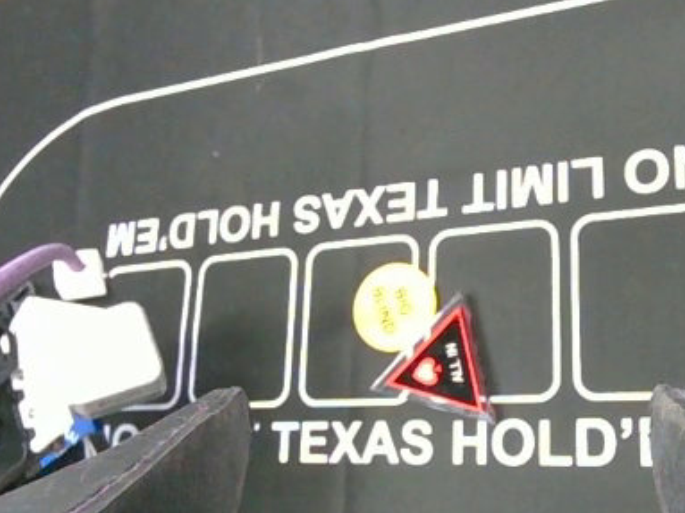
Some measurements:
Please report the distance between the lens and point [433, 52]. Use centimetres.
Approximately 46.2 centimetres.
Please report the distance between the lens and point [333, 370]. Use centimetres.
Approximately 43.6 centimetres.
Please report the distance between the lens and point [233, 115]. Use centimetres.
Approximately 52.7 centimetres.
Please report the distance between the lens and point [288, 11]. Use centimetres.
Approximately 52.8 centimetres.
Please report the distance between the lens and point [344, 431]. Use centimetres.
Approximately 42.3 centimetres.
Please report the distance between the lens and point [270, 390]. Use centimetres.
Approximately 45.4 centimetres.
